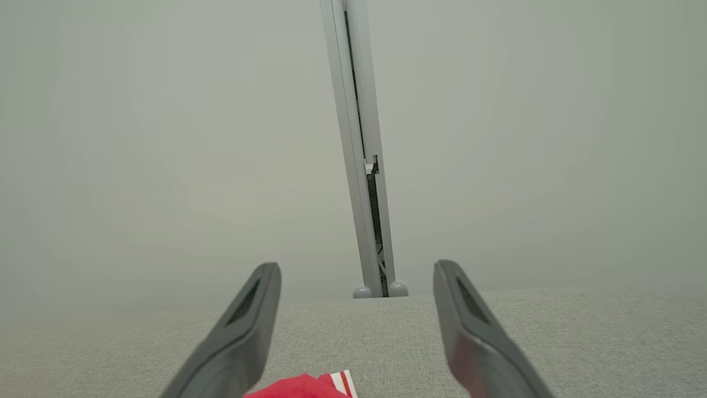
Seen from the camera, the spot at column 302, row 64 lies at a depth of 64.7 centimetres.
Seen from the camera, the spot at column 5, row 65 lies at a depth of 68.9 centimetres.
The distance between the lens and the spot at column 322, row 334 is 39.1 centimetres.
Taking depth into account, the spot at column 426, row 217 and the spot at column 302, row 64 are 34.8 centimetres apart.
Comparing how far the spot at column 211, row 392 and the spot at column 132, row 350 are from the camera, the nearer is the spot at column 211, row 392.
The depth of the spot at column 426, row 217 is 70.5 centimetres.
